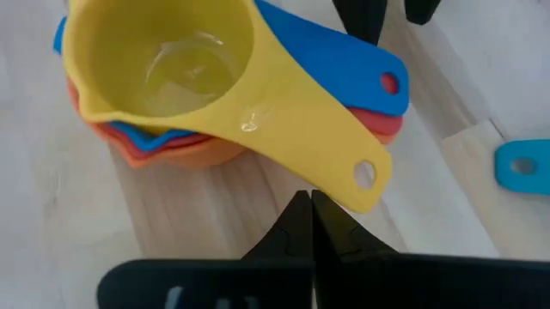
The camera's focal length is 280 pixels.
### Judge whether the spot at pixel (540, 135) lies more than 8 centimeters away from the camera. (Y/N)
Y.

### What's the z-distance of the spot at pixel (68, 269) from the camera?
Estimated at 14.1 centimeters.

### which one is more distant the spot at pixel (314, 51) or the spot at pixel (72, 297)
That would be the spot at pixel (72, 297).

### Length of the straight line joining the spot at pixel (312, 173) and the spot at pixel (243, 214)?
About 7.4 centimeters.

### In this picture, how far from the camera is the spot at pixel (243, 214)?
It's about 14.7 centimeters away.

